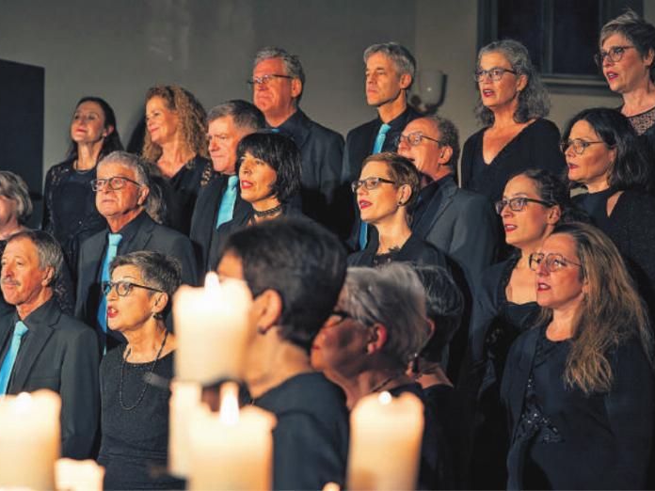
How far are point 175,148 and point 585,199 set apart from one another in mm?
3672

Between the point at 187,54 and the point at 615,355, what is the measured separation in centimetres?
919

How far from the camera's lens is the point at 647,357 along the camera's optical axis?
6.72m

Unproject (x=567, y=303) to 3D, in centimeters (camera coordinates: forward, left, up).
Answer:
(712, -71, -17)

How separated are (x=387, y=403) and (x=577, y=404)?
375 centimetres

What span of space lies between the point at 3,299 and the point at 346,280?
19.5 ft

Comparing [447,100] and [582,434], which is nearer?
[582,434]

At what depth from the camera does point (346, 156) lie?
11.0 metres

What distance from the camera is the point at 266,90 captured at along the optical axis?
11.2 m

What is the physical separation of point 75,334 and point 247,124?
1.69 metres

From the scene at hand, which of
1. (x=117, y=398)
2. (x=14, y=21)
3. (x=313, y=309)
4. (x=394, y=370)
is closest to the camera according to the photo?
(x=313, y=309)

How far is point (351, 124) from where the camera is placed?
53.4 ft

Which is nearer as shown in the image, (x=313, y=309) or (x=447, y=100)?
(x=313, y=309)

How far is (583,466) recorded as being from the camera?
21.4ft

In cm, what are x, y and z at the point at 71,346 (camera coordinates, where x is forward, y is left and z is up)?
(916, 97, -38)

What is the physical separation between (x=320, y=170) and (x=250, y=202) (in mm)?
1074

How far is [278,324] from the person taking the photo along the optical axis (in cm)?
360

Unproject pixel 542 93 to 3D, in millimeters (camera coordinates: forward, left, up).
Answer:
(10392, -926, 655)

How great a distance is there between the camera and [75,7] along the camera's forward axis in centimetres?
1526

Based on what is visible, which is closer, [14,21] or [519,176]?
[519,176]

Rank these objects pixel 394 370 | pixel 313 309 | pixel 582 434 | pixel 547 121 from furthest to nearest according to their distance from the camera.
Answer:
1. pixel 547 121
2. pixel 582 434
3. pixel 394 370
4. pixel 313 309

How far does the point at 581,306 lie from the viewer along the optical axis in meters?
7.06

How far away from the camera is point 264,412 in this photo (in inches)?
142
